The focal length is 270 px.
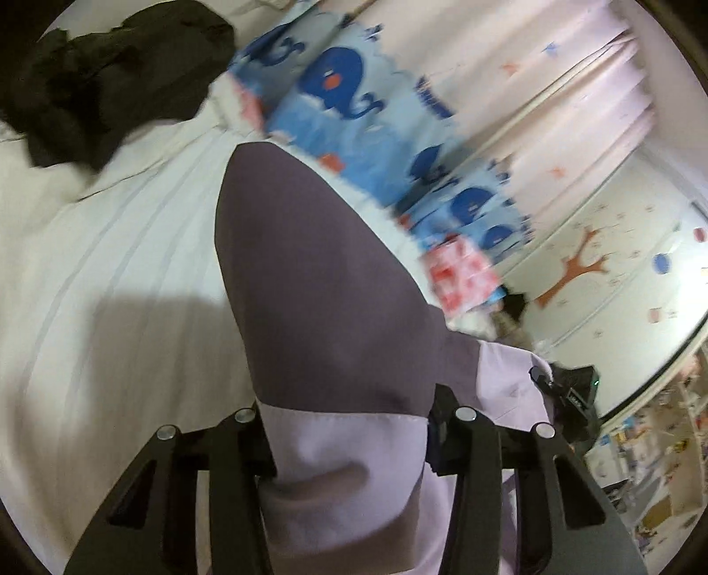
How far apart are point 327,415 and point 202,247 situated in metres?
0.386

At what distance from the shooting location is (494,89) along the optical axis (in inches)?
29.01

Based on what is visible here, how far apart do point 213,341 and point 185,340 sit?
36 millimetres

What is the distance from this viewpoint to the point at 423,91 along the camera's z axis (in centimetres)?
73.0

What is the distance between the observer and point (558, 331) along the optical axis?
52.94 inches

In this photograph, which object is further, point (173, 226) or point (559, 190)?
point (559, 190)

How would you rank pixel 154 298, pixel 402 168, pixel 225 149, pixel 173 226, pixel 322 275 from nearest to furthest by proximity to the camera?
pixel 322 275
pixel 154 298
pixel 173 226
pixel 225 149
pixel 402 168

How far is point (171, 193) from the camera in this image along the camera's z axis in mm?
358

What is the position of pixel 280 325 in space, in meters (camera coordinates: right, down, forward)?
(-0.020, 0.008, 0.071)

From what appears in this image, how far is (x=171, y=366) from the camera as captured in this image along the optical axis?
23.0 cm

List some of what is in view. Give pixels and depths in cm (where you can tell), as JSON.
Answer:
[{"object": "lilac garment", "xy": [354, 465], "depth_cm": 6.0}, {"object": "white bed", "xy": [112, 266]}]

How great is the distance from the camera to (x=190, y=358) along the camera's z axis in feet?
0.828

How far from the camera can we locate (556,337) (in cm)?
134.6

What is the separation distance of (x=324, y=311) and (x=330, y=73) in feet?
2.863

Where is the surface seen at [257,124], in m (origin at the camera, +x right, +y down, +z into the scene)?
(-0.296, -0.515, 0.665)

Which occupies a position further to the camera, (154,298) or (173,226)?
(173,226)

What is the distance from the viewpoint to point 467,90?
739 mm

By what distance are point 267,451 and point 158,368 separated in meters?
0.236
